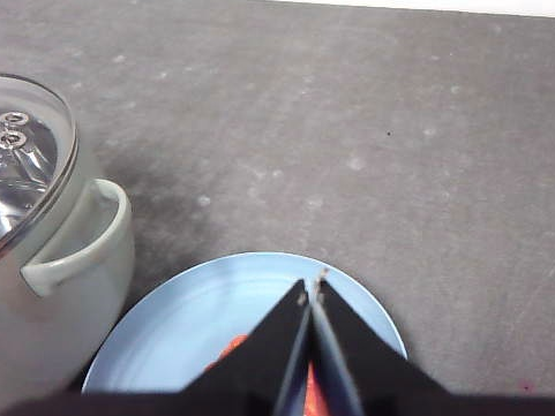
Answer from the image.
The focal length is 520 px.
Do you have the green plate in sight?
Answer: nope
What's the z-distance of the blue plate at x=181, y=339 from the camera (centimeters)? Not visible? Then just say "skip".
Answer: 37.1 cm
